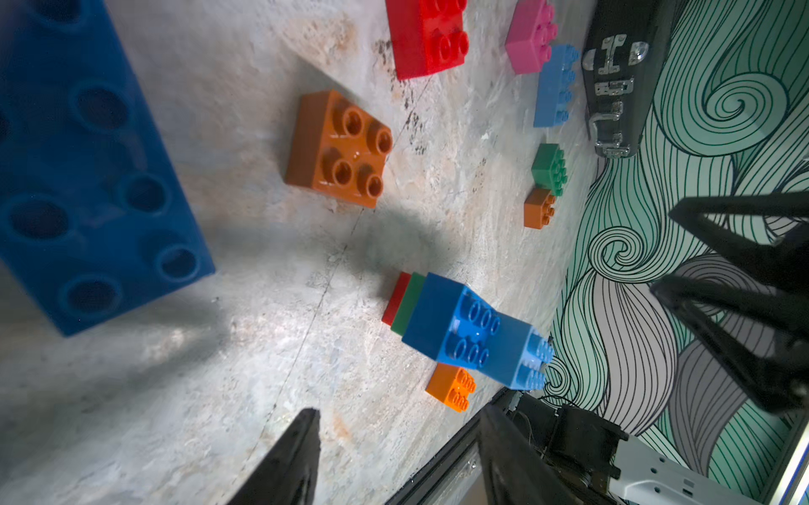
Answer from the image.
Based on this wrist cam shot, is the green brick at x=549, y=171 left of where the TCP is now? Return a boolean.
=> false
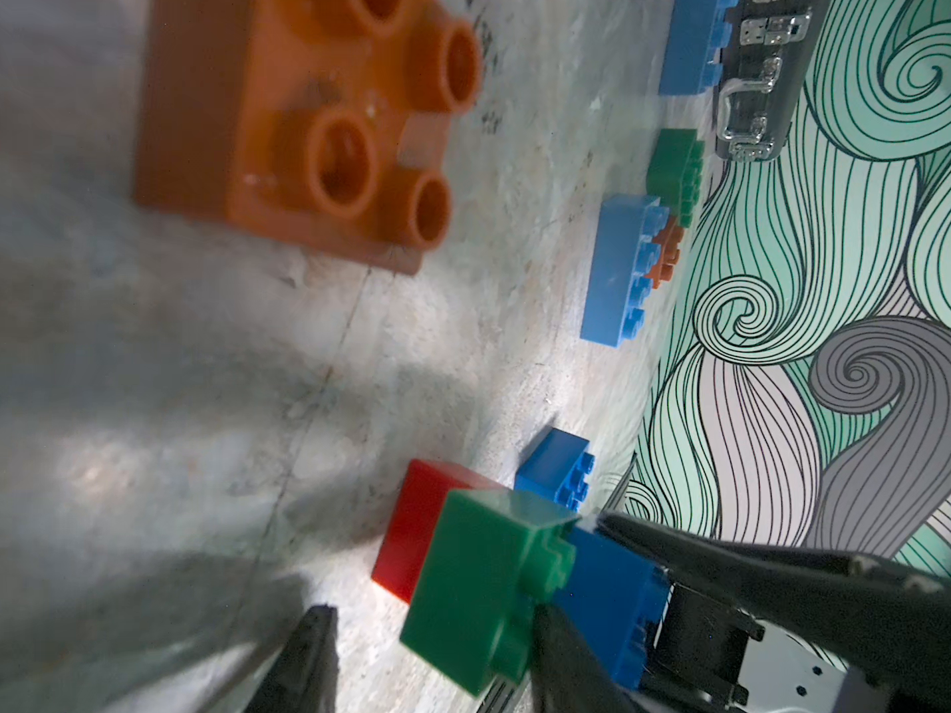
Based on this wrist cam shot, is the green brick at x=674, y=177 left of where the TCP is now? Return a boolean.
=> false
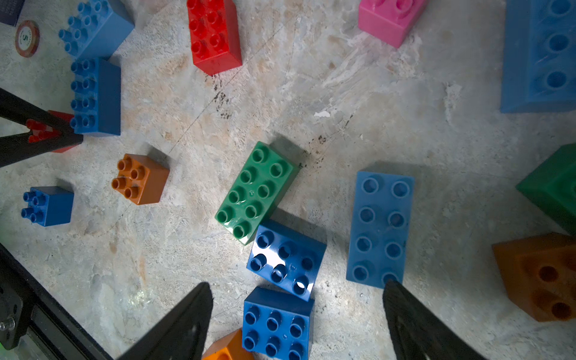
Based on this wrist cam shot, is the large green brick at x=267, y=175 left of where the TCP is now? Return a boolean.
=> true
